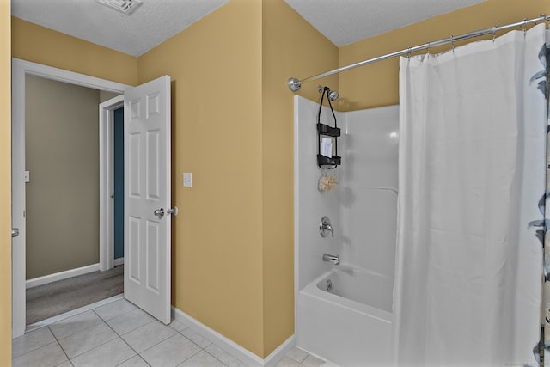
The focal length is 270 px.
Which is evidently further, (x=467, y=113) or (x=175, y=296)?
(x=175, y=296)

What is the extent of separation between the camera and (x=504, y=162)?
1.26 meters

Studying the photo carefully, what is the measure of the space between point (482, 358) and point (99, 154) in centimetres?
408

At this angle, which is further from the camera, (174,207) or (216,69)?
(174,207)

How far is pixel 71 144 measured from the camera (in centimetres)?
324

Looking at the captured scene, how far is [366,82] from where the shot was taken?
239 centimetres

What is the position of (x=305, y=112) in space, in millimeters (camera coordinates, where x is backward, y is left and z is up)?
(-2016, -228, 533)

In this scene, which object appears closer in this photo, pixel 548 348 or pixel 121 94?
pixel 548 348

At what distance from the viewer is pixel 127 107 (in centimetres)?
256

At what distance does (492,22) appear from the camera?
1.84 meters

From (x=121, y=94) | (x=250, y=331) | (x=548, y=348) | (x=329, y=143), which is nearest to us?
(x=548, y=348)

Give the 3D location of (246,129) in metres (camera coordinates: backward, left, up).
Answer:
(-1.78, 0.19, 0.36)

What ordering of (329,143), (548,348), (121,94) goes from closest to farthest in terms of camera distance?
(548,348) < (329,143) < (121,94)

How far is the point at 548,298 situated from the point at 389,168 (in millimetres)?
1289

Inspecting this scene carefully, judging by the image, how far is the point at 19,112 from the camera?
6.73 feet

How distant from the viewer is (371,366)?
1.63 metres

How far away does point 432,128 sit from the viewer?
4.75 ft

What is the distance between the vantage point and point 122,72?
2.60 metres

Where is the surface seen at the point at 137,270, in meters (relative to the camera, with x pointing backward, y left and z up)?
(-2.50, 1.27, -0.80)

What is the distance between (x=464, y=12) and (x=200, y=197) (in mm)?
2357

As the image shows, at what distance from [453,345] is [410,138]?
3.57ft

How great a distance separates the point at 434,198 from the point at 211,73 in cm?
169

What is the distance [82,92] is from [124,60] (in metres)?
1.14
